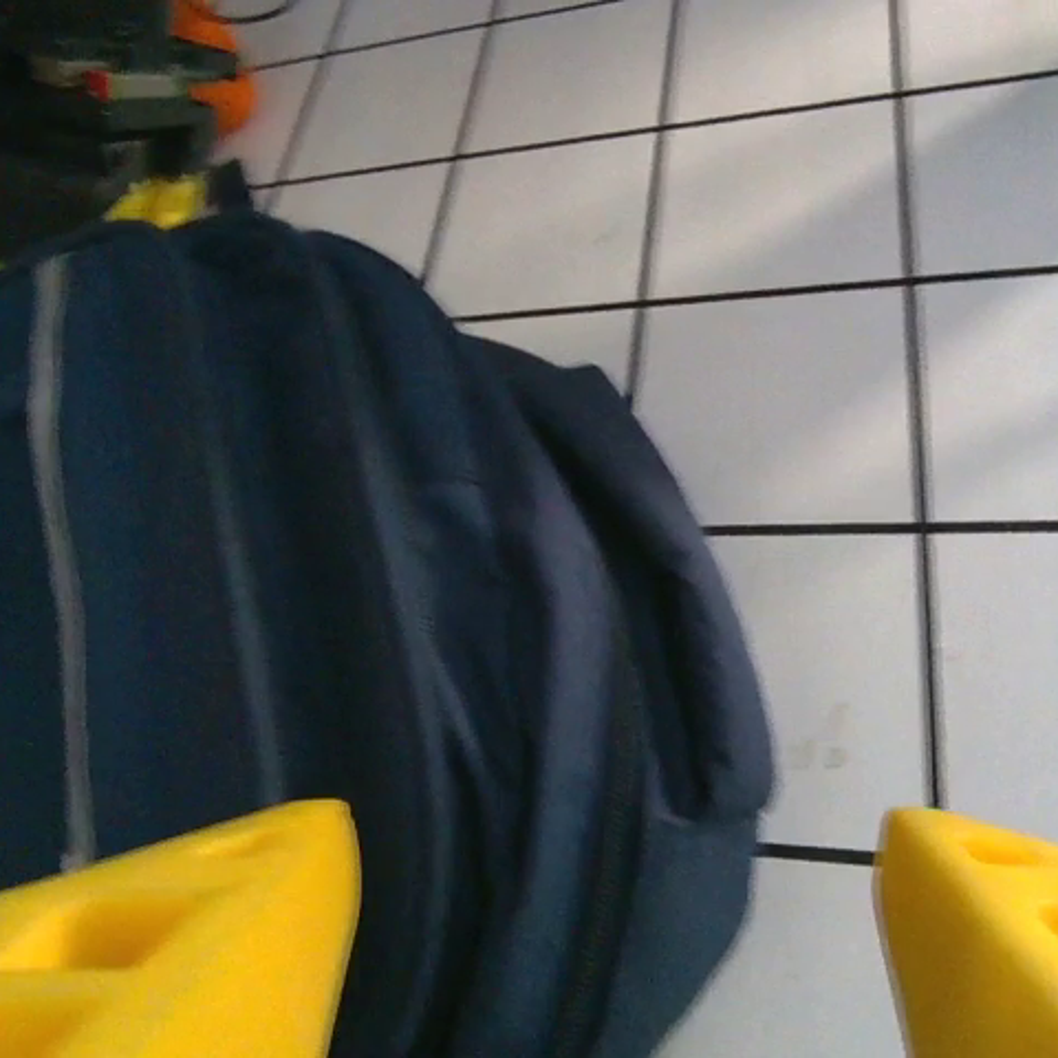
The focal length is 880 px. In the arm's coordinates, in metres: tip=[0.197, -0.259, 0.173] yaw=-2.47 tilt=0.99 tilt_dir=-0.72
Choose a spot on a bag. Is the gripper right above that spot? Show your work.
Bag: at (261, 538)
Spot straight below the gripper: (769, 947)
Error right in the picture ~ -0.103 m
Error up in the picture ~ 0.084 m
Picture right, in the arm's axes = (cos(yaw), sin(yaw)) = (cos(-2.47), sin(-2.47)) = (-0.783, -0.622)
Picture up, in the arm's axes = (-sin(yaw), cos(yaw)) = (0.622, -0.783)
Move = error right * picture right + error up * picture up = -0.103 * (-0.783, -0.622) + 0.084 * (0.622, -0.783) = (0.133, -0.002) m
Target = tip + move = (0.197, -0.259) + (0.133, -0.002) = (0.330, -0.261) m
Length of the move = sqrt(0.133**2 + (-0.002)**2) = 0.133 m
Lined up (within 0.02 m)? 0.133 >= 0.02, so no
